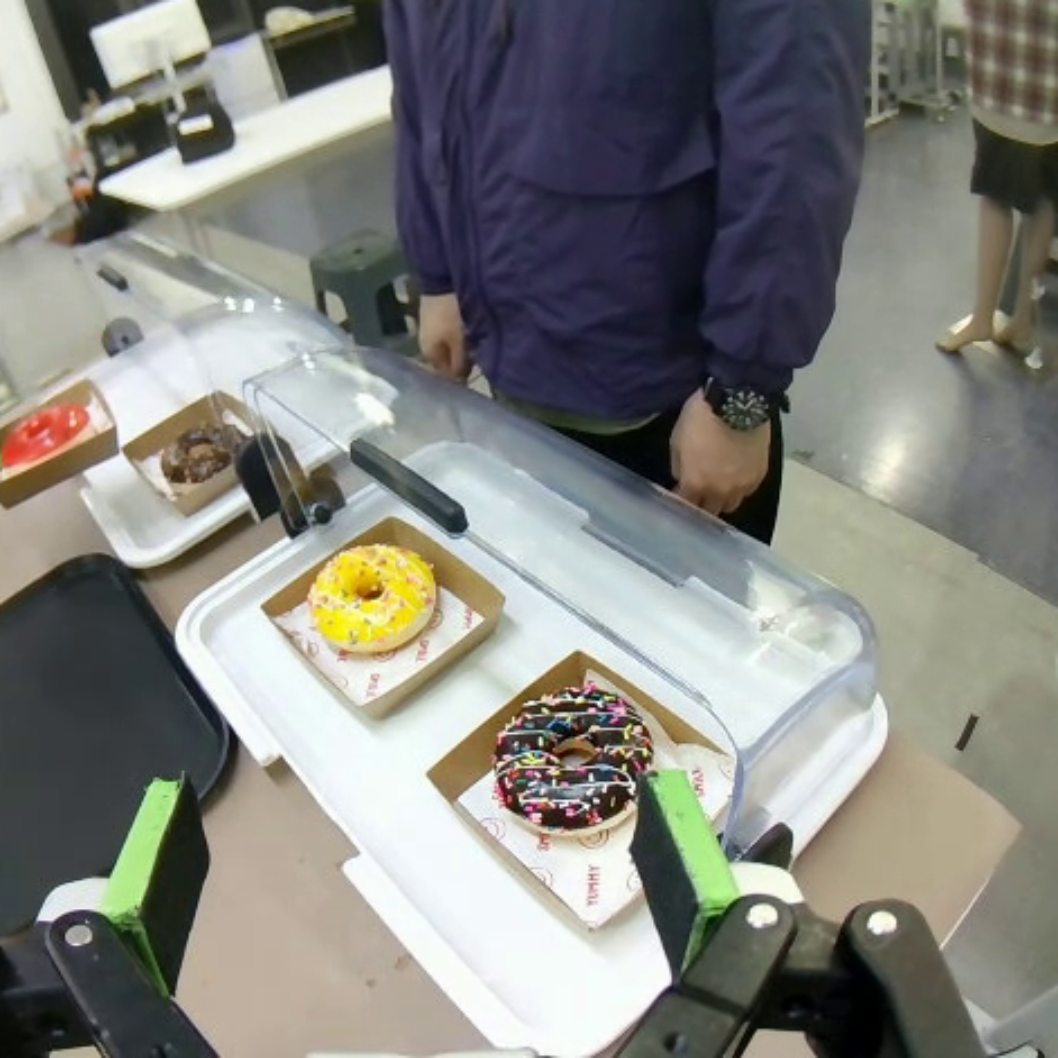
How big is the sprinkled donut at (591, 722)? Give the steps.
True size ≈ 9.1 cm
Edges: (495, 759), (652, 759)
Apparent size = 652 - 495 = 157 px
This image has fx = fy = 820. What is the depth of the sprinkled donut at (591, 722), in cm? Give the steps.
Depth = focal length · true size / apparent size = 820 · 9.1 / 157 = 47.5 cm
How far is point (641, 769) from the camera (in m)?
0.445
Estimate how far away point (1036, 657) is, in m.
1.318
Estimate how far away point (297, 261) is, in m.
3.310
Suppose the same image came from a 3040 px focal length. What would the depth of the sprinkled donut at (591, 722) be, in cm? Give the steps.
Depth = focal length · true size / apparent size = 3040 · 9.1 / 157 = 176.2 cm
